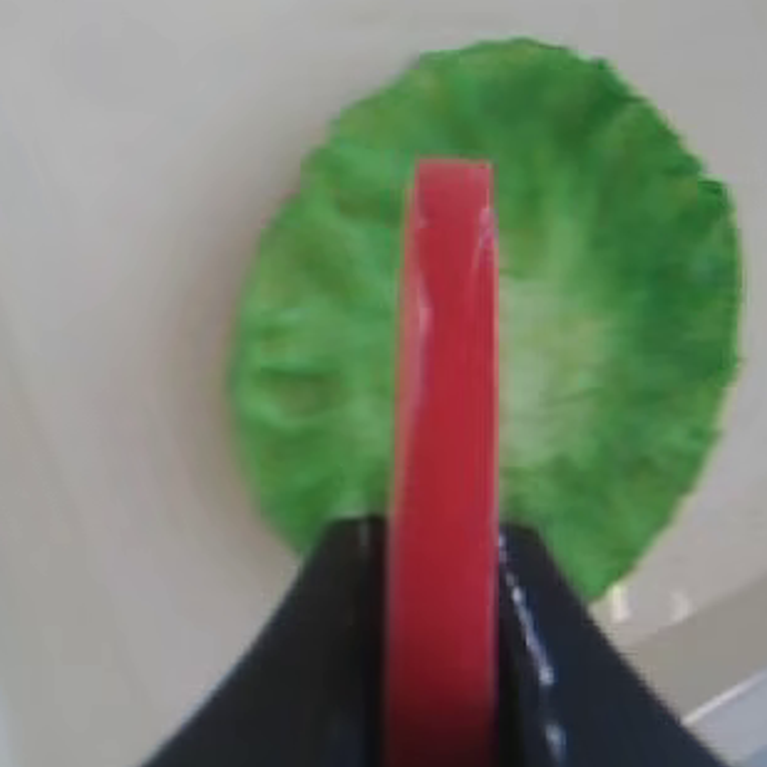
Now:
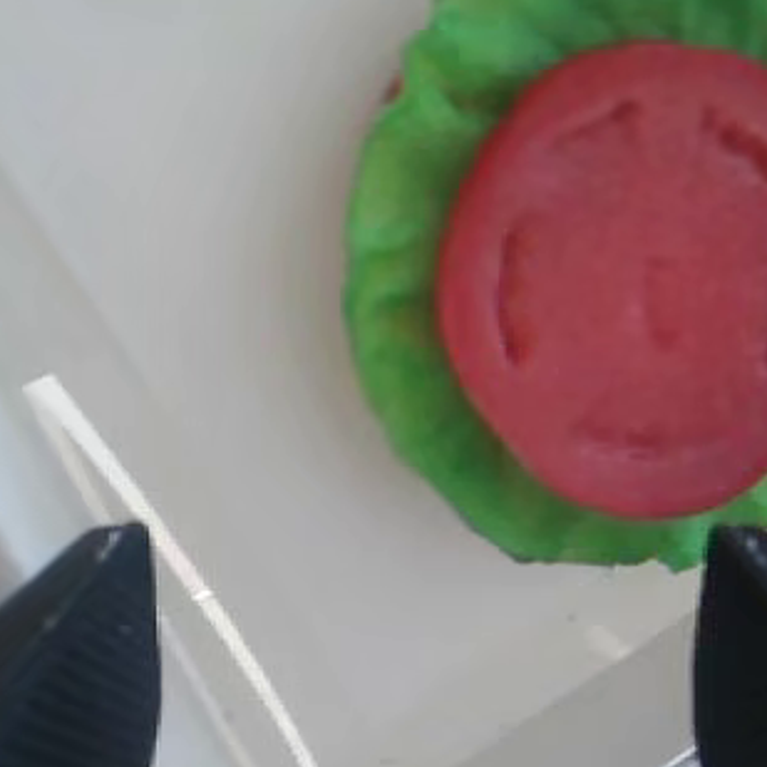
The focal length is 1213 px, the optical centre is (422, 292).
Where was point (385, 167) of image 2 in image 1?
[280, 256]
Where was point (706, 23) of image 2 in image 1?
[555, 162]
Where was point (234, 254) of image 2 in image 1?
[143, 326]
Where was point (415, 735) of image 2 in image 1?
out of view
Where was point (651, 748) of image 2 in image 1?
out of view
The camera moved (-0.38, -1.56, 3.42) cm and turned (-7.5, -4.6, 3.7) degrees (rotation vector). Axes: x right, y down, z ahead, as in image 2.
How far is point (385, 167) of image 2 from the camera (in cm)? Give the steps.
Same point in image 1: (280, 256)
Lens distortion: small
Without the rotation = (280, 256) rotated by (7.5, 4.6, -3.7) degrees = (370, 102)
Shift in y = 102 − 167 = -65 px
Pixels from centre = 102 − 292 = -190 px
Depth = (focal length × move down − pixels from centre × move ahead) / shift = (1213 × (-1.56) − (-190) × 3.42) / (-65) = (-1892.28 − (-649.8)) / (-65) = -1242.48 / (-65) = 19.1 cm
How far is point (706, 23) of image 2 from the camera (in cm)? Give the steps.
Same point in image 1: (555, 162)
Lens distortion: small
Without the rotation = (555, 162) rotated by (7.5, 4.6, -3.7) degrees = (645, -16)
Shift in x = 645 − 706 = -61 px
Pixels from centre = 645 − 422 = 223 px
Depth = (focal length × move right − pixels from centre × move ahead) / shift = (1213 × (-0.38) − 223 × 3.42) / (-61) = (-460.94 − 762.66) / (-61) = -1223.6 / (-61) = 20.1 cm
